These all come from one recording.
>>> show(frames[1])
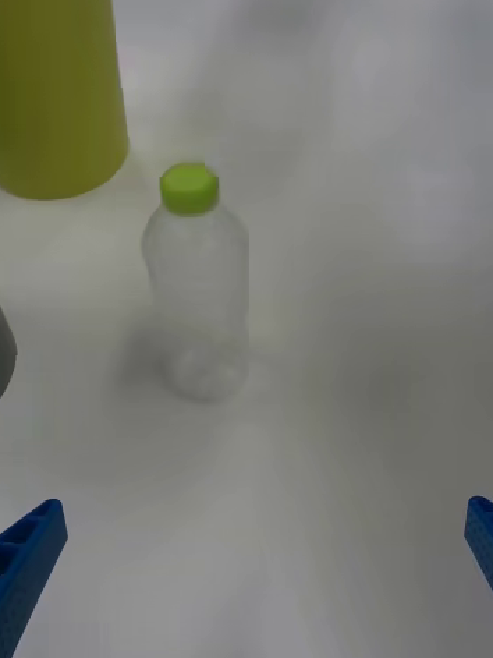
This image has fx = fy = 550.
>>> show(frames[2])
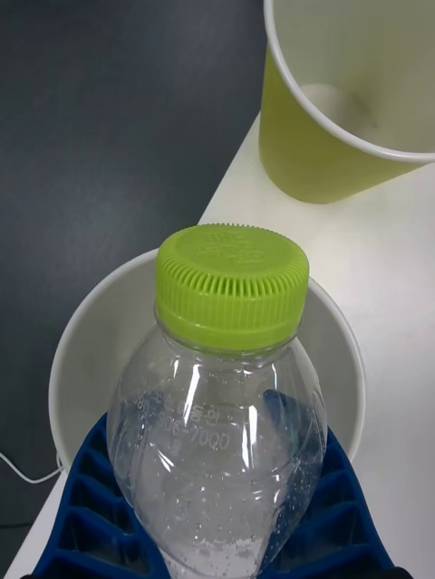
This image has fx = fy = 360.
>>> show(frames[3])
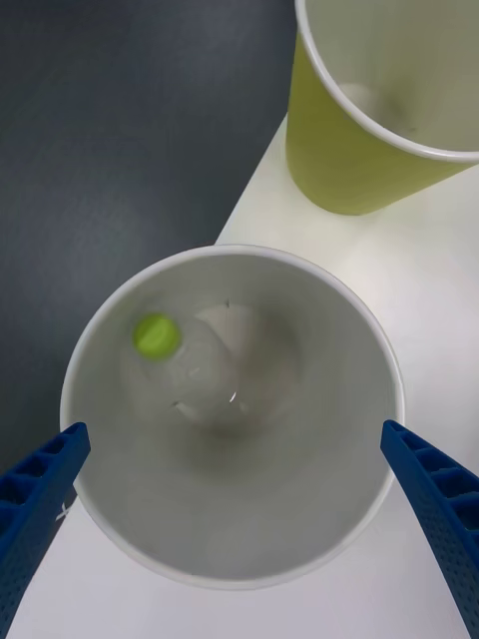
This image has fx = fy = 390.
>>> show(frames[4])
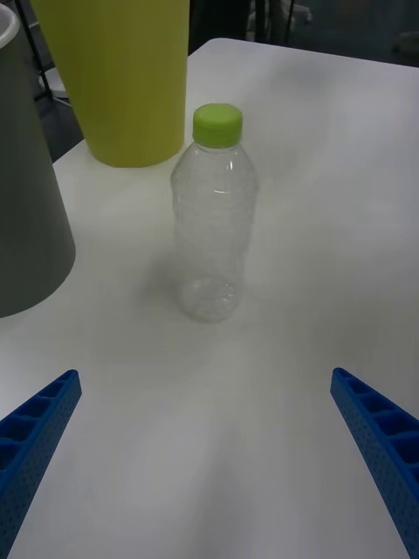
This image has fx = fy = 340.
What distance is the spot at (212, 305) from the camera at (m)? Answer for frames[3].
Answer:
approx. 0.436 meters
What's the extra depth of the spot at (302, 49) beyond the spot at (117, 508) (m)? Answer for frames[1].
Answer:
approx. 0.375 meters
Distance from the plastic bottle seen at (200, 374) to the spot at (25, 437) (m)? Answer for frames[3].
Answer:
approx. 0.229 meters
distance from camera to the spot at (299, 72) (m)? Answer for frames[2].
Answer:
approx. 0.423 meters
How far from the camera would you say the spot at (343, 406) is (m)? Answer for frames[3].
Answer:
approx. 0.315 meters
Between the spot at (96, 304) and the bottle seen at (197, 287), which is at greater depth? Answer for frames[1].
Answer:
the spot at (96, 304)
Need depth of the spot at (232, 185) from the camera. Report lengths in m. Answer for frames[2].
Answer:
approx. 0.460 meters
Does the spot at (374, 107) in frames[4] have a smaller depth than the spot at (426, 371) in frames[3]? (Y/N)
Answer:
N
